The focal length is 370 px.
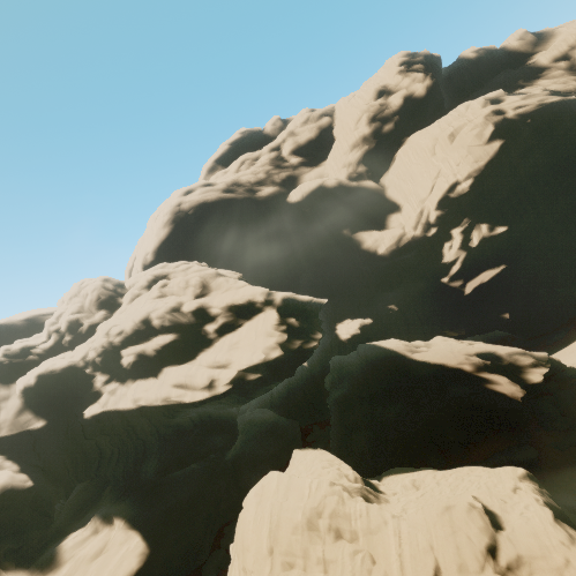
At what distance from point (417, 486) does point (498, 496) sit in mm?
4969

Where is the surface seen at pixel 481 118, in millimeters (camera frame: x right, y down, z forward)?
(32839, -28874, 61846)

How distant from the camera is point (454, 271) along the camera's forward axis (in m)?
62.5

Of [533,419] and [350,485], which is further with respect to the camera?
[533,419]

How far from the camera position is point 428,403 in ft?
102

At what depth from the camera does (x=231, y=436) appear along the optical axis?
3292cm

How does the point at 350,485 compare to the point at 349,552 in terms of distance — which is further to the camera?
the point at 350,485

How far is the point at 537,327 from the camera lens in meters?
58.1

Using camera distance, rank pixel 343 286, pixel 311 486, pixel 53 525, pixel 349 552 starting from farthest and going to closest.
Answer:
pixel 343 286, pixel 53 525, pixel 311 486, pixel 349 552

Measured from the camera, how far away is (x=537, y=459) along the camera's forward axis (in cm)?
2584

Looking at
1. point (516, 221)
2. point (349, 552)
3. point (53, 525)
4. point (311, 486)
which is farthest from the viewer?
point (516, 221)

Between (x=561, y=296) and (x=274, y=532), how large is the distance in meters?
60.5

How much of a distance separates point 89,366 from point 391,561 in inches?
1255

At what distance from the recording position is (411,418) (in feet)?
104

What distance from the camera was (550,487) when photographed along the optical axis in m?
23.6

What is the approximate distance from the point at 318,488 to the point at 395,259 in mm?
57637

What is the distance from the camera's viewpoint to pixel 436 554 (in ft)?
43.3

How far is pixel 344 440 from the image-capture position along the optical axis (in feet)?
114

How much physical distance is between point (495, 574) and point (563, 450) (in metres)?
18.1

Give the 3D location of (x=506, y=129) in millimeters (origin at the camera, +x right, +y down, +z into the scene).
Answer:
(35564, -25914, 59698)

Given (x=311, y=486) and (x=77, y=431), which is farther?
(x=77, y=431)

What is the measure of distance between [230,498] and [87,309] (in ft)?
85.4

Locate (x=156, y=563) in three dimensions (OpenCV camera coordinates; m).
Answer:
(-8.78, 18.29, 25.38)
